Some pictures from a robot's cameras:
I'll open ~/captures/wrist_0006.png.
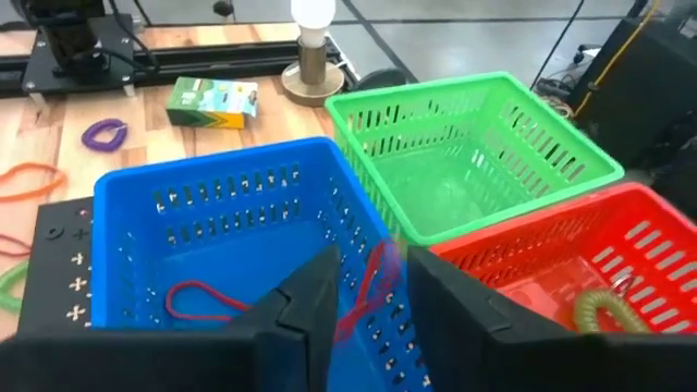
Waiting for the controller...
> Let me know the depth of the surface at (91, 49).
about 0.47 m
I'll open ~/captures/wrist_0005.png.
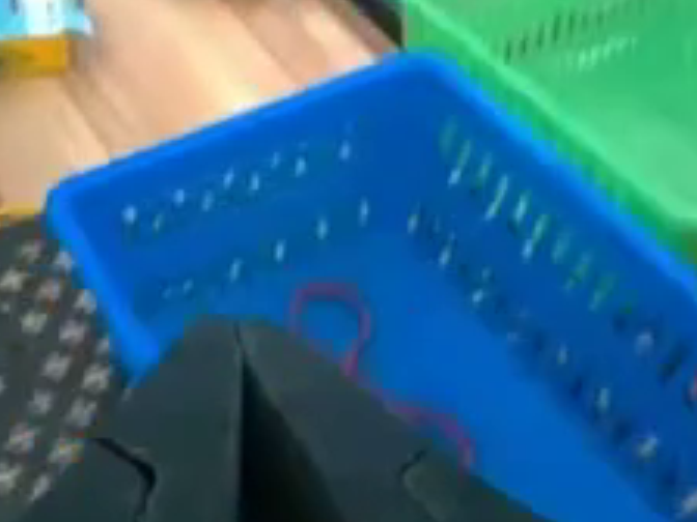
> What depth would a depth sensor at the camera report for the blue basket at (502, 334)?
about 0.28 m
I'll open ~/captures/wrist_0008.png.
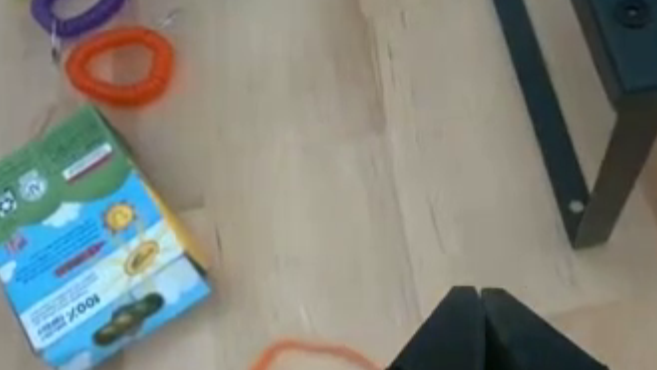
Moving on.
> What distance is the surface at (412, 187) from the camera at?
about 0.30 m
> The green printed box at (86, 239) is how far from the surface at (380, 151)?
about 0.14 m
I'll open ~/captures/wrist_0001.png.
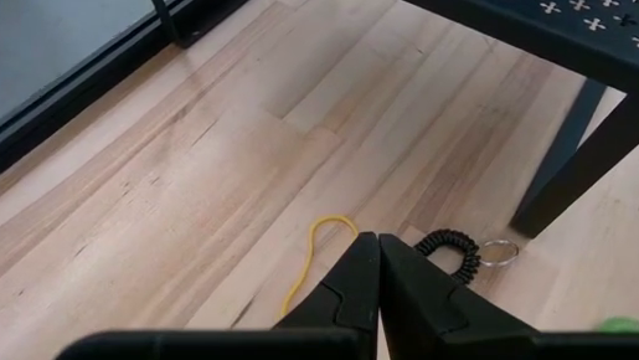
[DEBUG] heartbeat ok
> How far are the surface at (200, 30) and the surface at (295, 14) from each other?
about 0.08 m
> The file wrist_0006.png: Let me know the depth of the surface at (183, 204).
about 0.18 m
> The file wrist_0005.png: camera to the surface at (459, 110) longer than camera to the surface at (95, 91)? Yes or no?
no
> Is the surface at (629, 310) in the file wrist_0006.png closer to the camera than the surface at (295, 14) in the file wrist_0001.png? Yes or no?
yes
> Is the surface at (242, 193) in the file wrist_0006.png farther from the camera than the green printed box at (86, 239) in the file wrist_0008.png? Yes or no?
no
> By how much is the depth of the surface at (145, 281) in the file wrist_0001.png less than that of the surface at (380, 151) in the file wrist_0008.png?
0.07 m
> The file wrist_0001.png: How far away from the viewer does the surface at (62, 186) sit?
about 0.28 m
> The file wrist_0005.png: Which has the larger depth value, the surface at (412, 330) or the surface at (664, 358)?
the surface at (412, 330)
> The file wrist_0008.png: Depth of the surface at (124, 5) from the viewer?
about 0.39 m
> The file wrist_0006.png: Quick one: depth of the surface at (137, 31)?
about 0.59 m
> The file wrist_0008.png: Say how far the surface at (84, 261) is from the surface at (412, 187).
about 0.15 m
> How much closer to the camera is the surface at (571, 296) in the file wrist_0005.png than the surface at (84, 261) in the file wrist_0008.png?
0.04 m
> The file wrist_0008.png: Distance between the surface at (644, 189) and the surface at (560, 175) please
about 0.04 m
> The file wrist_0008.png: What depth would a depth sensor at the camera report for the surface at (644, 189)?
about 0.28 m
